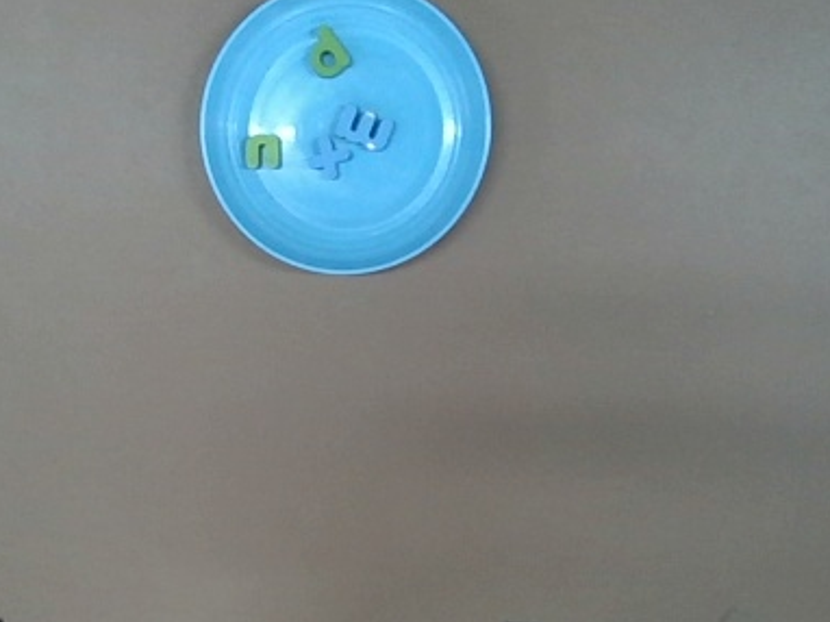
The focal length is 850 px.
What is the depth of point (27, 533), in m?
0.670
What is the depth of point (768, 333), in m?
0.623
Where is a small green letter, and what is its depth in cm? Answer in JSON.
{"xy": [331, 59], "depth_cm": 58.9}
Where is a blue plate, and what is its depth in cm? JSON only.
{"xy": [346, 120], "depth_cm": 59.7}
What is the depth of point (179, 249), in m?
0.624
